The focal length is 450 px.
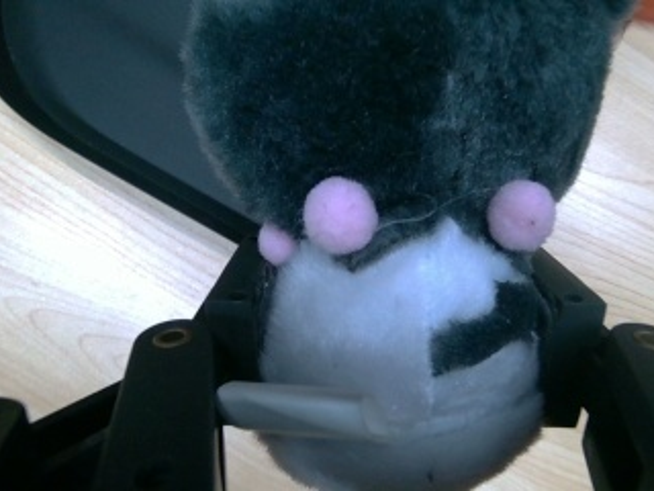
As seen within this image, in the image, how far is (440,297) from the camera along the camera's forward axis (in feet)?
0.209

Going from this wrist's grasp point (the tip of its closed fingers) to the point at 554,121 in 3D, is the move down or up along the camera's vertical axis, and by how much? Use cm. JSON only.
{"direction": "up", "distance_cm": 2.5}

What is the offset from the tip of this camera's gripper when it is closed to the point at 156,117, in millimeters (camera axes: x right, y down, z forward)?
(-102, -73, 123)

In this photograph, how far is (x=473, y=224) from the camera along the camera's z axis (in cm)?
6.8

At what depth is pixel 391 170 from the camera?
0.065 meters

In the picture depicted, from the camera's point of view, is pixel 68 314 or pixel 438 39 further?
pixel 68 314

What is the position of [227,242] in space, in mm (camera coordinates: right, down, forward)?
(-52, -2, 240)

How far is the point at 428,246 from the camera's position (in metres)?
0.065

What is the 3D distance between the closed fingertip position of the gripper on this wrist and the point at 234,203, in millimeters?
143

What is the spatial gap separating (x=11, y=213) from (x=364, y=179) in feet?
0.812

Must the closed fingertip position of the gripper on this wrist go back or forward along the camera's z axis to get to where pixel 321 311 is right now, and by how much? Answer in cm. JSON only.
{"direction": "back", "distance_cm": 4.1}

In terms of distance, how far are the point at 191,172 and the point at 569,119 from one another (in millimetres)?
203

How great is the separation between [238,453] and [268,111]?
0.228m

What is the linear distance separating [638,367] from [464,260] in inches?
1.10

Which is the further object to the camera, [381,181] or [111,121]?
[111,121]

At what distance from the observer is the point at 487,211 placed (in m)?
0.067

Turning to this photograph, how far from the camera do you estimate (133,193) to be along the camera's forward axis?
240 millimetres

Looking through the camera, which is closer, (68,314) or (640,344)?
(640,344)

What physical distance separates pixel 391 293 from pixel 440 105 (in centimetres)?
2.8

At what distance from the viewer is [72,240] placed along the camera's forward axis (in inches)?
9.54

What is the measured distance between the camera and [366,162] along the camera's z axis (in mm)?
65

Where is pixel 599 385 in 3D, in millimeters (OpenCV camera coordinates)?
(43, 22, 68)

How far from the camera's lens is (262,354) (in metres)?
0.079

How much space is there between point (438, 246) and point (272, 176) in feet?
0.090

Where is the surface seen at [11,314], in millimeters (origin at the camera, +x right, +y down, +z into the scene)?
(-169, 37, 245)
